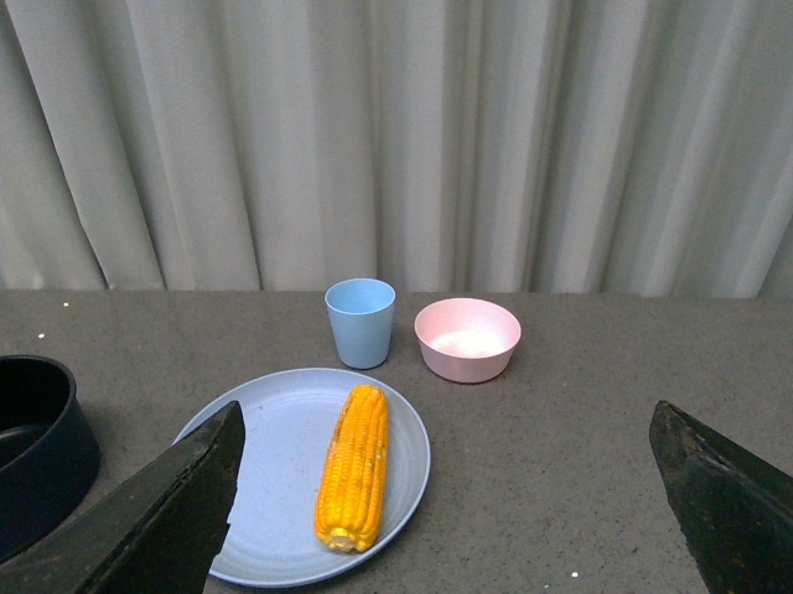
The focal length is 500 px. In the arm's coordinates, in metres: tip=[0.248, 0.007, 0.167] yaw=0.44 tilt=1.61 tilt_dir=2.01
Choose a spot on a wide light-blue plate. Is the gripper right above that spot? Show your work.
Wide light-blue plate: pixel (270, 550)
Spot straight below the gripper: below the picture
Gap right in the picture ≈ -0.110 m
Gap up in the picture ≈ 0.160 m
Picture right, in the arm's axes = (cos(yaw), sin(yaw)) = (cos(0.44), sin(0.44)) = (0.905, 0.426)
Picture up, in the arm's axes = (-sin(yaw), cos(yaw)) = (-0.426, 0.905)
Move = gap right × picture right + gap up × picture up = -0.110 × (0.905, 0.426) + 0.160 × (-0.426, 0.905) = (-0.168, 0.098) m
New position = tip + move = (0.248, 0.007) + (-0.168, 0.098) = (0.080, 0.105) m
Length of the move = √((-0.168)² + 0.098²) = 0.194 m
Lined up (within 0.02 m)? 0.194 ≥ 0.02, so no
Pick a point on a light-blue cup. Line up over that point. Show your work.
Light-blue cup: pixel (359, 331)
Spot straight below the gripper: below the picture
Gap right in the picture ≈ -0.054 m
Gap up in the picture ≈ 0.374 m
Picture right, in the arm's axes = (cos(yaw), sin(yaw)) = (cos(0.44), sin(0.44)) = (0.905, 0.426)
Picture up, in the arm's axes = (-sin(yaw), cos(yaw)) = (-0.426, 0.905)
Move = gap right × picture right + gap up × picture up = -0.054 × (0.905, 0.426) + 0.374 × (-0.426, 0.905) = (-0.208, 0.315) m
New position = tip + move = (0.248, 0.007) + (-0.208, 0.315) = (0.040, 0.322) m
Length of the move = √((-0.208)² + 0.315²) = 0.377 m
Lined up before moving (within 0.02 m)? 0.377 ≥ 0.02, so no
